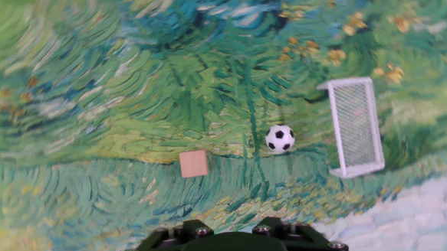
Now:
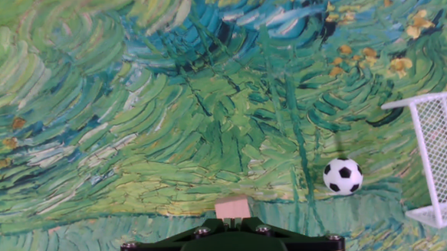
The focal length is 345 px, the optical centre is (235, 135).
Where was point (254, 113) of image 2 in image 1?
[217, 86]
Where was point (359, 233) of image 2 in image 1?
[292, 184]
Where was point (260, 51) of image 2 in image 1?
[226, 37]
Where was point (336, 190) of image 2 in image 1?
[272, 148]
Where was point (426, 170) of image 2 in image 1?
[337, 135]
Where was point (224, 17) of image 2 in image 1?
[199, 8]
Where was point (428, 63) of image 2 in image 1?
[358, 56]
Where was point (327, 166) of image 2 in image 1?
[268, 130]
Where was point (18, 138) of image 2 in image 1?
[32, 93]
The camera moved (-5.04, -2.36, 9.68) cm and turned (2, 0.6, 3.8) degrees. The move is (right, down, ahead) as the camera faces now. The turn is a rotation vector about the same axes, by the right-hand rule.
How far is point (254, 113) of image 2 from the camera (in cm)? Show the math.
In image 1: (217, 86)
Lens distortion: small
Corrected for the turn = (217, 86) rotated by (-2, -0.6, -3.8) degrees = (211, 100)
Shift in x = 211 - 254 = -43 px
Pixels from centre = 211 - 235 = -24 px
Depth = (focal length · move right - pixels from centre · move ahead) / shift = (345 · (-5.04) - (-24) · 9.68) / (-43) = (-1738.8 - (-232.32)) / (-43) = -1506.48 / (-43) = 35.0 cm
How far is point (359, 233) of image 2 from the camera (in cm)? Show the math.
In image 1: (292, 184)
Lens distortion: small
Corrected for the turn = (292, 184) rotated by (-2, -0.6, -3.8) degrees = (292, 192)
Shift in x = 292 - 359 = -67 px
Pixels from centre = 292 - 235 = 57 px
Depth = (focal length · move right - pixels from centre · move ahead) / shift = (345 · (-5.04) - 57 · 9.68) / (-67) = (-1738.8 - 551.76) / (-67) = -2290.56 / (-67) = 34.2 cm
